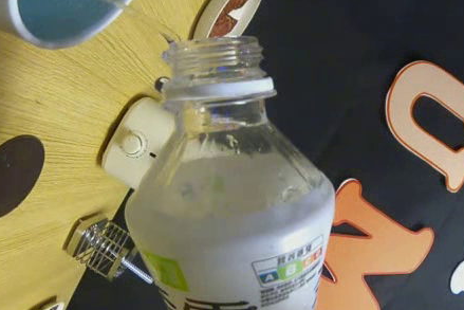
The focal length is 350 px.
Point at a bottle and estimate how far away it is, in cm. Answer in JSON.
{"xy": [230, 200], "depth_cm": 8.2}
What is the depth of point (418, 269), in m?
0.755
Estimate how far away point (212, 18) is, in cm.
51.2
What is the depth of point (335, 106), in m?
0.740
